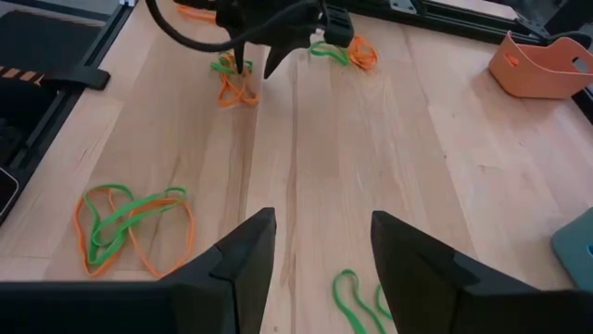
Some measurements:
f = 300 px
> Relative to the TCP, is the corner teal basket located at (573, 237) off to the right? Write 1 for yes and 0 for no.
1
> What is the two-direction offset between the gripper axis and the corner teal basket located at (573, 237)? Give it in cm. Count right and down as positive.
(26.7, 11.6)
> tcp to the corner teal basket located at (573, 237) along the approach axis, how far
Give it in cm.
16.3
